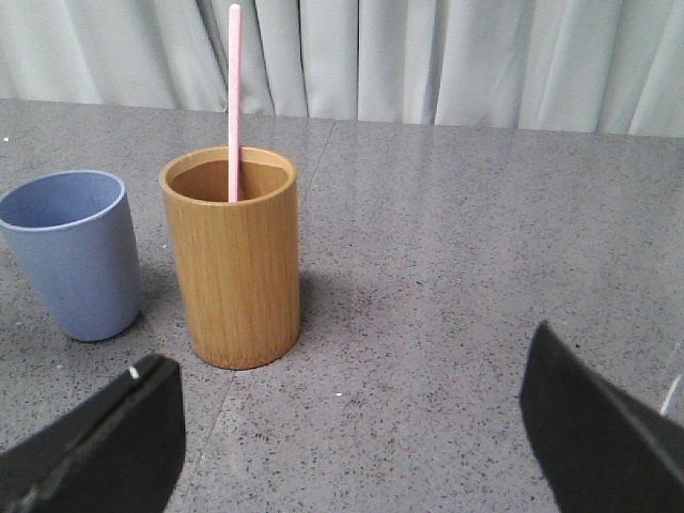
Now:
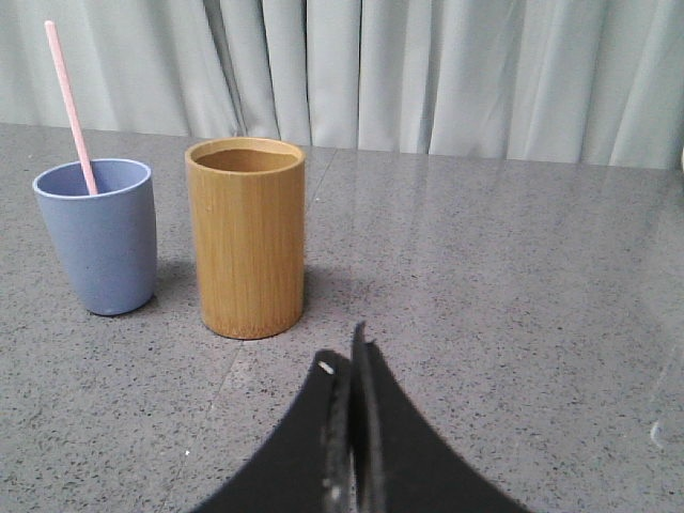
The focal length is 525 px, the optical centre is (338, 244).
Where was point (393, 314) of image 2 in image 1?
[397, 332]
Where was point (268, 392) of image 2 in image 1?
[263, 437]
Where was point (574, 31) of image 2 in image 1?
out of view
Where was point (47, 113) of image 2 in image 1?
[24, 87]
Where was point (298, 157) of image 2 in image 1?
[289, 173]
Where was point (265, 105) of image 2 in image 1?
[257, 74]
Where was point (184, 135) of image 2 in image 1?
[171, 107]
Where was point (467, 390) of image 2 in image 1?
[478, 429]
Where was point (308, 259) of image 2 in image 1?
[305, 263]
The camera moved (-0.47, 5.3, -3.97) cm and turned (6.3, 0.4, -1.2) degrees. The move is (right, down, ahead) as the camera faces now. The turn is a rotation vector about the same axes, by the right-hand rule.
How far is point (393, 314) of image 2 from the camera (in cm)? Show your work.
Same point in image 1: (397, 332)
Lens distortion: small
Without the rotation = (397, 332) rotated by (-6.3, -0.4, 1.2) degrees = (392, 394)
Shift in y = 394 − 314 = 80 px
Pixels from centre = 394 − 244 = 150 px
Depth = (focal length × move down − pixels from centre × move ahead) / shift = (525 × 5.3 − 150 × (-3.97)) / 80 = (2782.5 − (-595.5)) / 80 = 3378 / 80 = 42.2 cm
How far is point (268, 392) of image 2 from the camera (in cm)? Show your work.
Same point in image 1: (263, 437)
Lens distortion: small
Without the rotation = (263, 437) rotated by (-6.3, -0.4, 1.2) degrees = (251, 504)
Shift in y = 504 − 392 = 112 px
Pixels from centre = 504 − 244 = 260 px
Depth = (focal length × move down − pixels from centre × move ahead) / shift = (525 × 5.3 − 260 × (-3.97)) / 112 = (2782.5 − (-1032.2)) / 112 = 3814.7 / 112 = 34.1 cm
